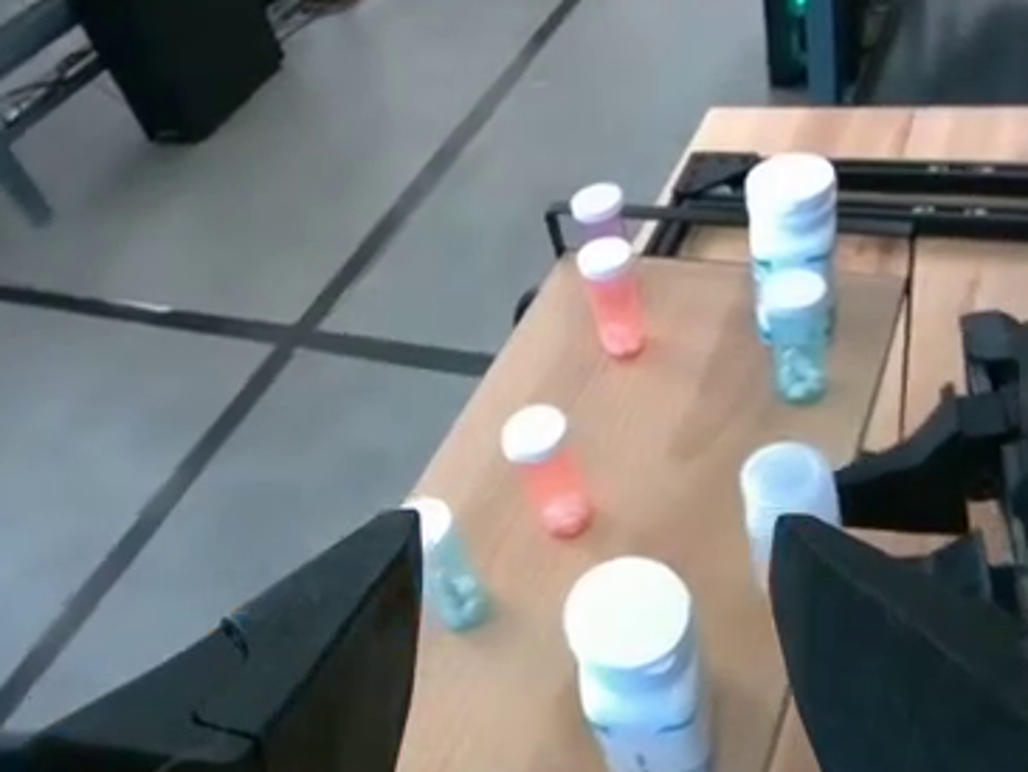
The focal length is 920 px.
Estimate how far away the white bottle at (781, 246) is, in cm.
40.4
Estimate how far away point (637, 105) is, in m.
2.60
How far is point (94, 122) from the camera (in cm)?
347.5
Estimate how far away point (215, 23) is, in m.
3.09
